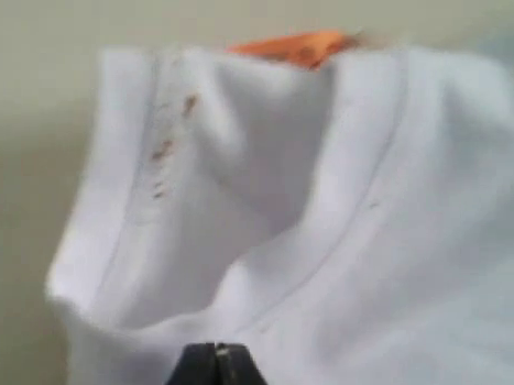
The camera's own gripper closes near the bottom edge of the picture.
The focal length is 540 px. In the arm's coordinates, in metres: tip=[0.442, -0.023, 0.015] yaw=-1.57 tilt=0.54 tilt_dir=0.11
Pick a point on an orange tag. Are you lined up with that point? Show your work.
Orange tag: at (297, 46)
Going straight down, the gripper lands at: (227, 372)
Gap right in the picture ≈ 0.023 m
Gap up in the picture ≈ 0.107 m
Picture right, in the arm's axes = (cos(yaw), sin(yaw)) = (cos(-1.57), sin(-1.57)) = (0.001, -1.000)
Picture up, in the arm's axes = (-sin(yaw), cos(yaw)) = (1.000, 0.001)
Move = gap right · picture right + gap up · picture up = 0.023 · (0.001, -1.000) + 0.107 · (1.000, 0.001) = (0.107, -0.023) m
New position = tip + move = (0.442, -0.023) + (0.107, -0.023) = (0.549, -0.046) m
Length of the move = √(0.107² + (-0.023)²) = 0.109 m
Lined up (within 0.02 m)? 0.109 ≥ 0.02, so no
